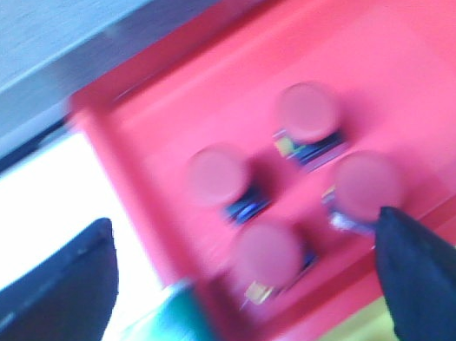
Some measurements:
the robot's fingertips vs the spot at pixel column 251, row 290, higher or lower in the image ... higher
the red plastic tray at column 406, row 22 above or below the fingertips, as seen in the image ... above
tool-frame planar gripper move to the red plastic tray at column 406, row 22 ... 0.124 meters right / 0.030 meters up
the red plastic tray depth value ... 0.337 meters
